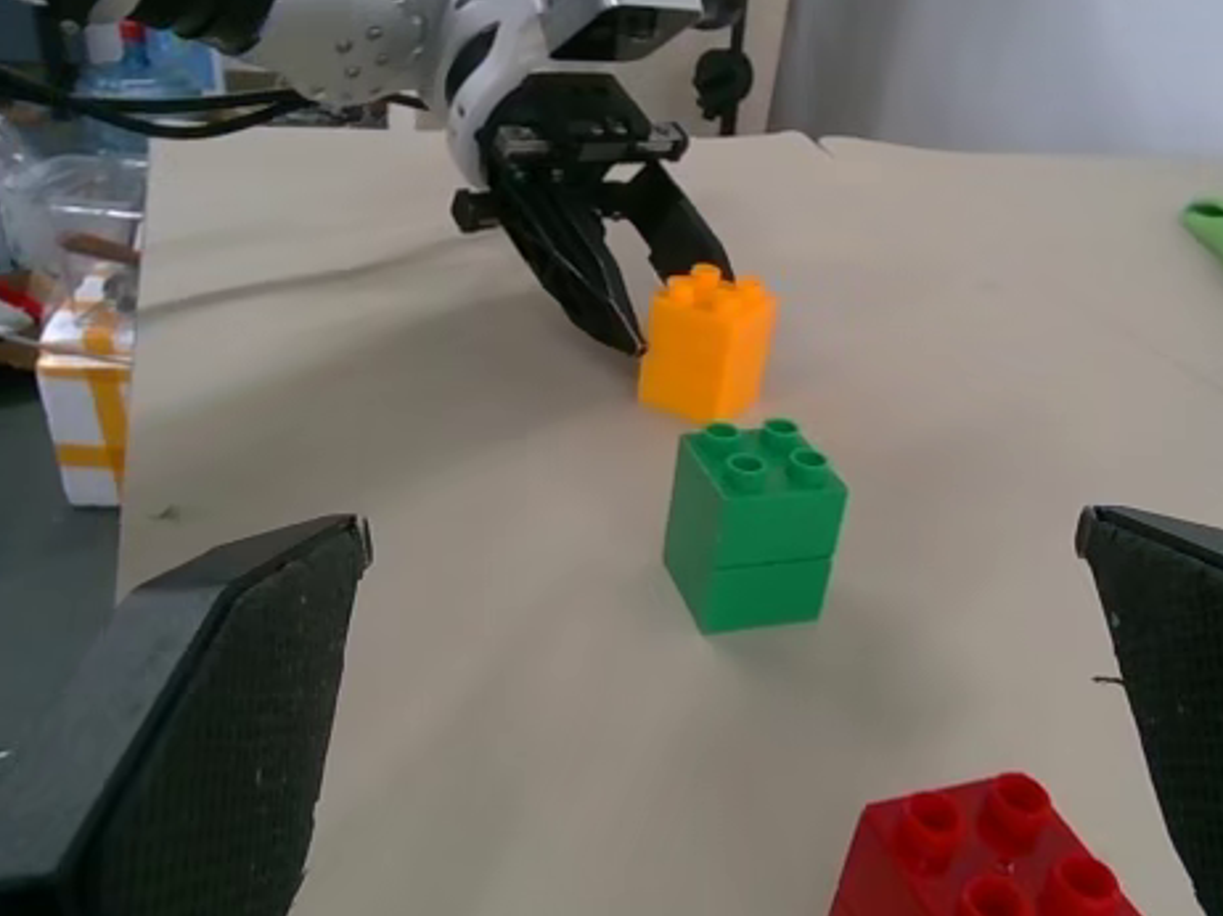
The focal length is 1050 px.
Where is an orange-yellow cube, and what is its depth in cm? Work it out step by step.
Pixel: (710, 324)
Endpoints: (648, 332), (765, 355)
Size in the image = √((765 − 648)² + (355 − 332)²) = 119 px
Physical size ≈ 4.0 cm
Distance = focal length × physical size ÷ size in the image = 1050 × 4.0 ÷ 119 = 35.3 cm
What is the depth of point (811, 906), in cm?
18.5
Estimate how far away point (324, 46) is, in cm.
36.4
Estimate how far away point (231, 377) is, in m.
0.333
